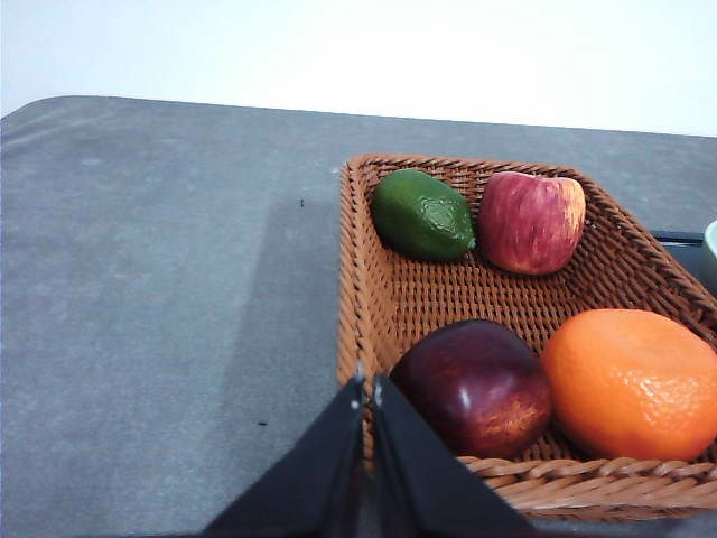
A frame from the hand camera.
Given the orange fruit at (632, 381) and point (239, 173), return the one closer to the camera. The orange fruit at (632, 381).
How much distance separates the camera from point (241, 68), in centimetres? 67.2cm.
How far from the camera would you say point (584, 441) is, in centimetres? 22.2cm.
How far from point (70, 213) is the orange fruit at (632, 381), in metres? 0.418m.
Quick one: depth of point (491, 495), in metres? 0.077m.
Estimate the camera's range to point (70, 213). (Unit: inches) 16.4in.
